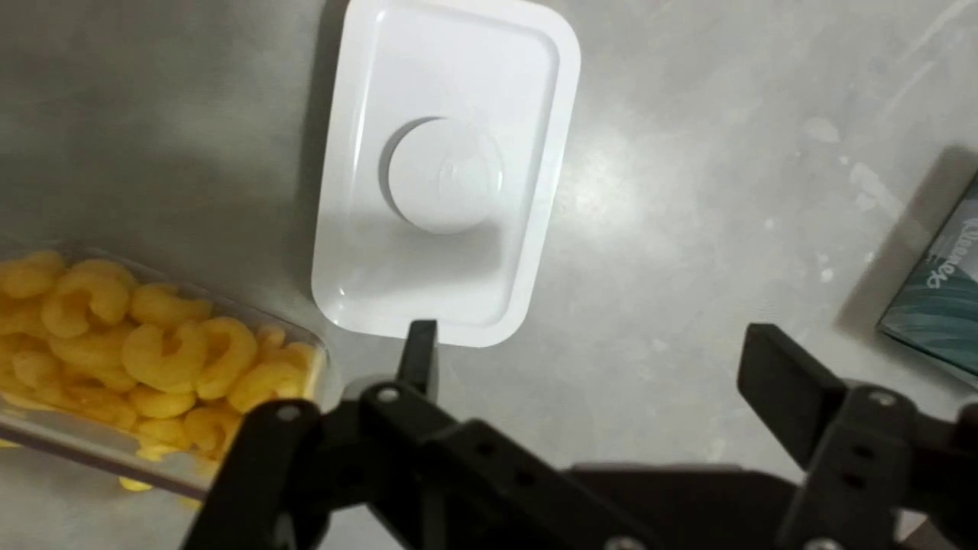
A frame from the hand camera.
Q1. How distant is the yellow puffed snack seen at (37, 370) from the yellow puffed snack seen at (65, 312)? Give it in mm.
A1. 29 mm

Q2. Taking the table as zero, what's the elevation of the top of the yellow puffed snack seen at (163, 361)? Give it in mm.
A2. 51 mm

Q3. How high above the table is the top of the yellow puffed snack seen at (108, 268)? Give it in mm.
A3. 21 mm

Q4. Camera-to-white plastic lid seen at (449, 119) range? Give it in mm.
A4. 248 mm

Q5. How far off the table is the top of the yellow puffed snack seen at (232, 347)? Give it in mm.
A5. 44 mm

